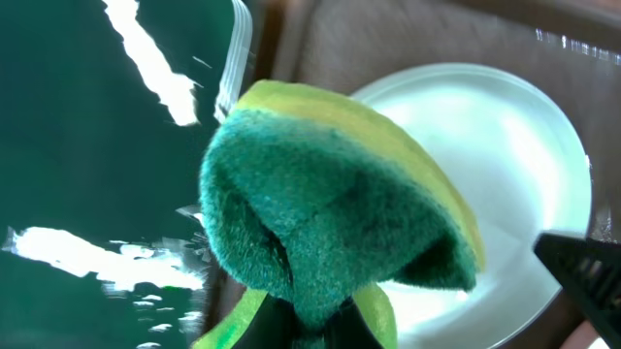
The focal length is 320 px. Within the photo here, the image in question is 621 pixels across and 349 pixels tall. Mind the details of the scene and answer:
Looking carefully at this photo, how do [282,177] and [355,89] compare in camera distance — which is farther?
[355,89]

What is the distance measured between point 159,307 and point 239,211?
7.25 inches

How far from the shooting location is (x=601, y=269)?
0.582 ft

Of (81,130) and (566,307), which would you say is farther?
(566,307)

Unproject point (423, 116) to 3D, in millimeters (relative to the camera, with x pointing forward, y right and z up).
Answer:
(192, 68, 36)

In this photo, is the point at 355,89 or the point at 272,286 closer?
the point at 272,286

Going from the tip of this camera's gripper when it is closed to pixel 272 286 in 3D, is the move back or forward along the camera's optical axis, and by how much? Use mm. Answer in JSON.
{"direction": "back", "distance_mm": 22}

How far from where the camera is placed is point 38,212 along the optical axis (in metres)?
0.19

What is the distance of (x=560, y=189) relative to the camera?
20.8 centimetres

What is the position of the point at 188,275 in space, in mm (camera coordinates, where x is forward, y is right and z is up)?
(208, -81, -66)

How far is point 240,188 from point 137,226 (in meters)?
0.16

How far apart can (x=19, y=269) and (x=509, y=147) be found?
1.062 ft

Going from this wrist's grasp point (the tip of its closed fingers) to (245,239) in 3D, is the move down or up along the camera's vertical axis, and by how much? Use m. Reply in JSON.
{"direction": "up", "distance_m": 0.019}

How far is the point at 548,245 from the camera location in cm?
20.0

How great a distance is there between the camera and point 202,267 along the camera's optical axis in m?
0.21

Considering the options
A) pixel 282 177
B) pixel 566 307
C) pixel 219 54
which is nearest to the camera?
pixel 282 177

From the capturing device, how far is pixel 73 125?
182 millimetres

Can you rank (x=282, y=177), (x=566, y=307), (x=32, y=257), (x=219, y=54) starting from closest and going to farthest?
(x=282, y=177) < (x=219, y=54) < (x=32, y=257) < (x=566, y=307)

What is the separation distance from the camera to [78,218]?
19.5 cm

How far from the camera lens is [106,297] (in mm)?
208

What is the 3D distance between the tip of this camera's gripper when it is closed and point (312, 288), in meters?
0.03

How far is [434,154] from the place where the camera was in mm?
198

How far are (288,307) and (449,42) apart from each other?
0.18 metres

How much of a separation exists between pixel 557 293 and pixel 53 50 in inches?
14.20

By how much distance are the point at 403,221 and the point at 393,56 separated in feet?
0.48

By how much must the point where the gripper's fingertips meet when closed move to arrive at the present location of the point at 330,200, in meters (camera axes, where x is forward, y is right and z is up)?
(-0.027, 0.005, 0.028)

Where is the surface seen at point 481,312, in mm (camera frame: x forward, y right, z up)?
(227, 124, -100)
